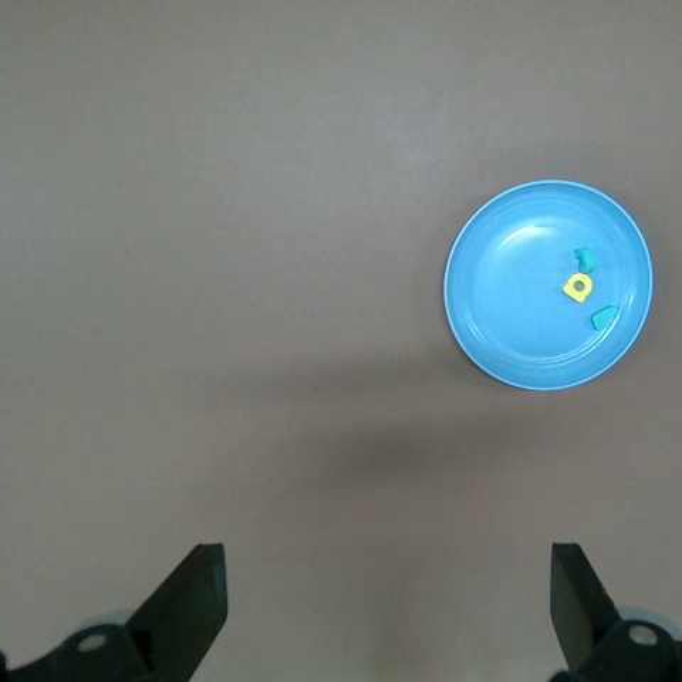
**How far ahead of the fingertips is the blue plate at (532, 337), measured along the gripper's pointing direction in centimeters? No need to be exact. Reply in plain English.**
Only counting the approach direction, the blue plate at (532, 337) is forward of the fingertip plane by 38 cm.

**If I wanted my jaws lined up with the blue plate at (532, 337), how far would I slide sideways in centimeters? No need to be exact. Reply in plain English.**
The lateral move that lines the hand up with the blue plate at (532, 337) is 11 cm to the right.

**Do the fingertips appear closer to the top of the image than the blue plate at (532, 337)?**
No.

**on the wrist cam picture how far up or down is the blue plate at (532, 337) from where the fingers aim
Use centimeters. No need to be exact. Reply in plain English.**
Aligning the fingers with the blue plate at (532, 337), as seen in the wrist camera, takes a vertical move of 4 cm up.

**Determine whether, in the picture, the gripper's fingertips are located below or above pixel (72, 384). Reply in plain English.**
In the picture, the gripper's fingertips are below pixel (72, 384).

